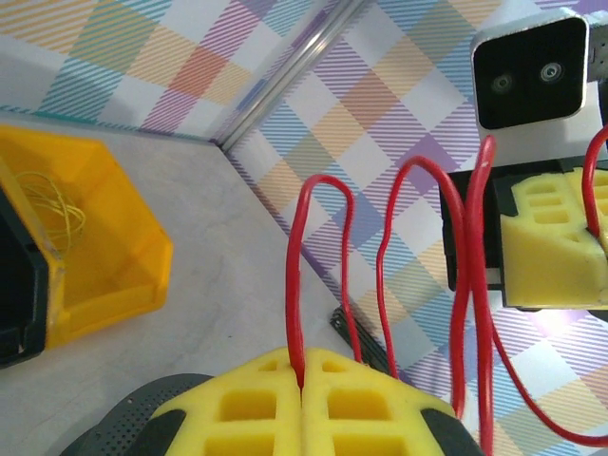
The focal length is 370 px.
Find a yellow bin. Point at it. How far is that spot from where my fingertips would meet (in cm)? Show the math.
Where the fingertips would meet: at (301, 370), depth ≈ 9.3 cm
Yellow bin: at (110, 279), depth ≈ 37.7 cm
Ahead = object depth - fingertip depth = 37.7 - 9.3 = 28.4 cm
Right of the fingertips ≈ -19.2 cm
Down from the fingertips ≈ 1.6 cm
Straight-line distance = √(ahead² + right² + down²) = √(28.4² + (-19.2)² + 1.6²) = 34.3 cm
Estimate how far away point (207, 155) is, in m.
0.746
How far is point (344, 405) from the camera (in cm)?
7.2
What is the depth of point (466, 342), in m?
0.738
